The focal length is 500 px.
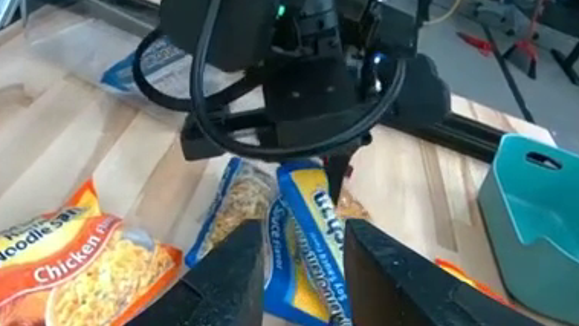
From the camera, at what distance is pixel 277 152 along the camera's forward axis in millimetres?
287

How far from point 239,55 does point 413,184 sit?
37.5cm

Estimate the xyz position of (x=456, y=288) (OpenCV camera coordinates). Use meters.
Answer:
(0.024, 0.018, 0.073)

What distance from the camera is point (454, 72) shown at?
3.265 metres

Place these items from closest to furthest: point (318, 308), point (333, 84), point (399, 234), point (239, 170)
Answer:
point (333, 84), point (318, 308), point (239, 170), point (399, 234)

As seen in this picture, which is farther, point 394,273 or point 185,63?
point 185,63

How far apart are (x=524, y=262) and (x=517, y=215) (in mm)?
148

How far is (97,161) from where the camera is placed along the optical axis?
433mm

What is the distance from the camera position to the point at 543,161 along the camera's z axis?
0.596 m

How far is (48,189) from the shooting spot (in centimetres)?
38.9

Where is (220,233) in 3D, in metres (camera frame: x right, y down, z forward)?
(-0.052, 0.053, 0.372)

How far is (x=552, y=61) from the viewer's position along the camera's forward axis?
4197mm

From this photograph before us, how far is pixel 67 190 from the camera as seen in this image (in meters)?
0.397

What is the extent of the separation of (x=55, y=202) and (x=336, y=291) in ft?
0.745

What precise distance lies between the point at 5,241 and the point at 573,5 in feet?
14.278

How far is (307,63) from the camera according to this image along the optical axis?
0.291 meters

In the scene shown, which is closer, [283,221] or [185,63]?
[283,221]

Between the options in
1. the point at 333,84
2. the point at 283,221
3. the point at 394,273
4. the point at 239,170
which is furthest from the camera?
the point at 239,170

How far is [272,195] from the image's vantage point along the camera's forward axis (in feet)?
1.390

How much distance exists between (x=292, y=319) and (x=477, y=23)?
4.165m

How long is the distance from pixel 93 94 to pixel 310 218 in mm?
296

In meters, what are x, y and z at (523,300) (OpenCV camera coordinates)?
(0.215, 0.127, 0.468)

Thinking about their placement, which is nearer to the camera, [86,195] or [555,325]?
[86,195]
